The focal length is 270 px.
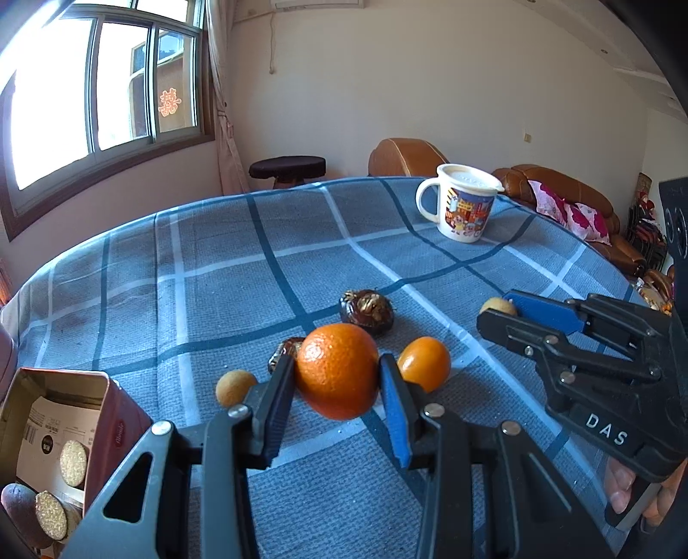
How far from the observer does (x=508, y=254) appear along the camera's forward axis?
1.039 ft

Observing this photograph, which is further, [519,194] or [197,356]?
[519,194]

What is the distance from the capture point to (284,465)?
12.3 cm

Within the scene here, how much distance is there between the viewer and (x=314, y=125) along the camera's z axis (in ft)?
6.50

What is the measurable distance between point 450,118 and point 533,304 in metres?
2.49

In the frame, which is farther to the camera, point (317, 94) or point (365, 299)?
point (317, 94)

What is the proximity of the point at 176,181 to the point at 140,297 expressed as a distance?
1.68m

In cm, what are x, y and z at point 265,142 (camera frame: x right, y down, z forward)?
(-64.7, -139.3, 206.6)

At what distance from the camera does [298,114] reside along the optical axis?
1.91 m

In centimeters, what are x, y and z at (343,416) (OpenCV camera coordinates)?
(0.3, 5.6, 11.0)

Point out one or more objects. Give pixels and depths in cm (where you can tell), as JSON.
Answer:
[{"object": "red box", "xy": [56, 434]}, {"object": "small tan fruit", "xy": [234, 387], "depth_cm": 14.3}]

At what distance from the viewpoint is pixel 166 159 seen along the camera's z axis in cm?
126.0

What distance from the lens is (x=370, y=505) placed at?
0.10 metres

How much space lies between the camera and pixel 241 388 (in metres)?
0.14

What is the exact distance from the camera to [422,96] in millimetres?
1725

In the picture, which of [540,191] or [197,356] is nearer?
[197,356]

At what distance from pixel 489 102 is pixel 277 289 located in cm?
269.3

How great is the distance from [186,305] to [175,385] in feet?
0.29
